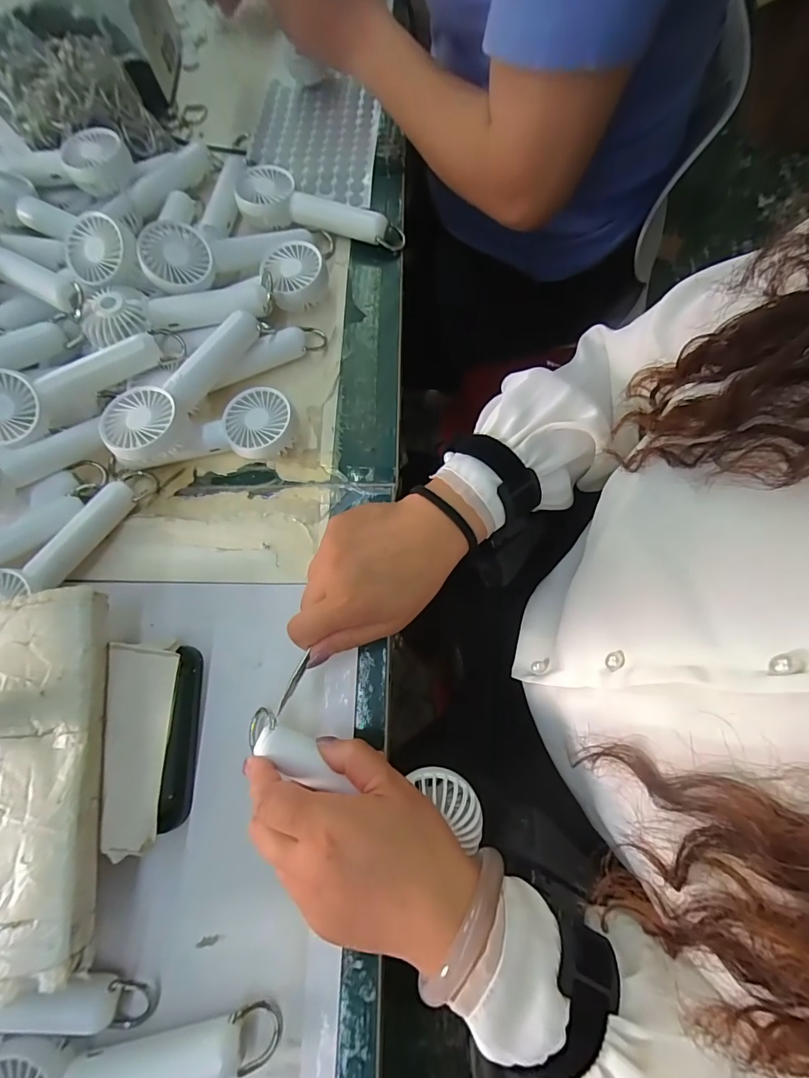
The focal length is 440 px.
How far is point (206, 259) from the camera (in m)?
0.373
